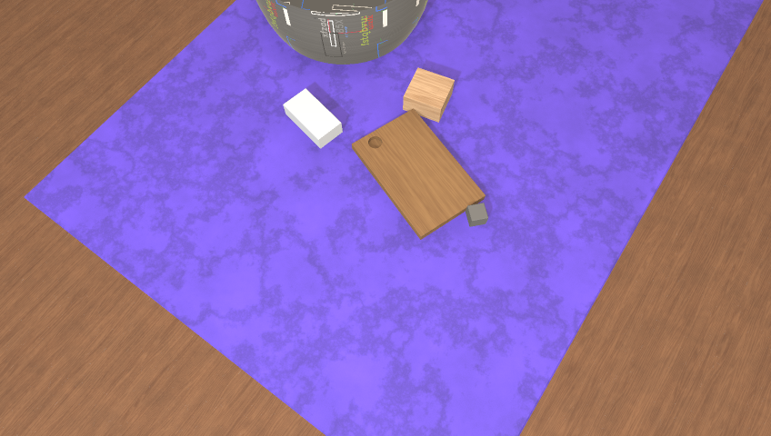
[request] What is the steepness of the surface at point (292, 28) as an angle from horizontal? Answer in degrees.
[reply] 86
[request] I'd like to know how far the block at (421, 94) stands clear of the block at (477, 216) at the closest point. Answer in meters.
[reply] 0.135
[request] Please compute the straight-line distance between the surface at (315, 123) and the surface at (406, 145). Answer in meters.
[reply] 0.121
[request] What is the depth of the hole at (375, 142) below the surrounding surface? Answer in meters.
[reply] 0.007
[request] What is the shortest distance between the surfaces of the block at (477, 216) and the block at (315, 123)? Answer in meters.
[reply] 0.195
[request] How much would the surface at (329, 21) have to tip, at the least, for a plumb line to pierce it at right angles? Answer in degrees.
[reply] 89
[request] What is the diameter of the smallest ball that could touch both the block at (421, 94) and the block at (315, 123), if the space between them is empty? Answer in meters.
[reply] 0.088
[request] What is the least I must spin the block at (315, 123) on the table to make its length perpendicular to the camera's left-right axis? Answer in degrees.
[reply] 42
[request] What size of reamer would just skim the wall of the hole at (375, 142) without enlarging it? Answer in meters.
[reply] 0.018
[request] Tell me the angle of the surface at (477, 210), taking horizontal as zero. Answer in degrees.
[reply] 0
